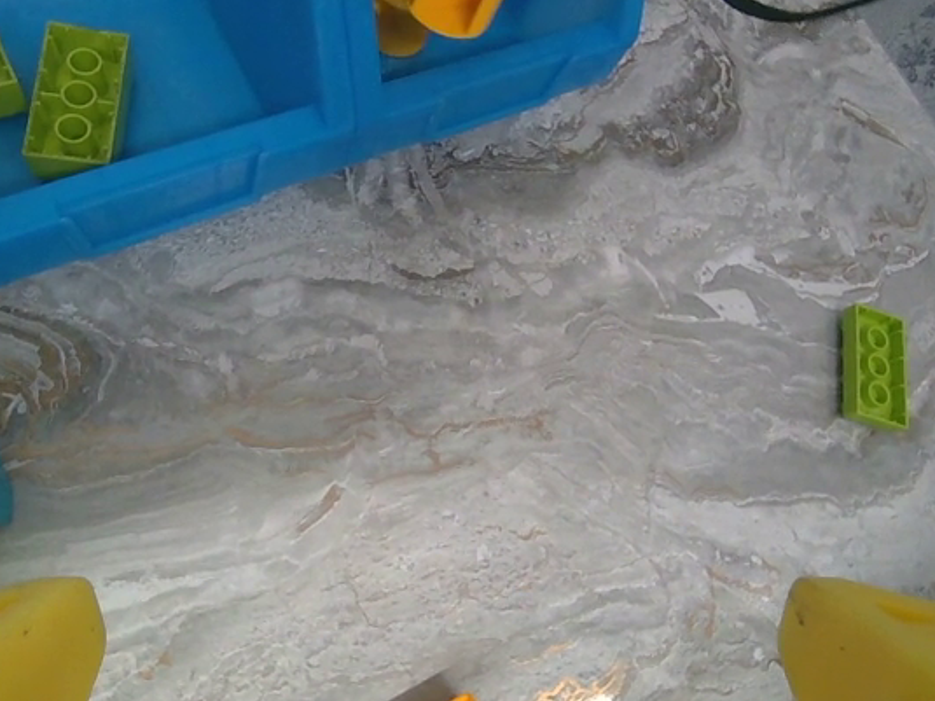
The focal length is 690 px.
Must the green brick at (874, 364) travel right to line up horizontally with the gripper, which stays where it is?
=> no
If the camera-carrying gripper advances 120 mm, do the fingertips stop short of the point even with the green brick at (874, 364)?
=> yes
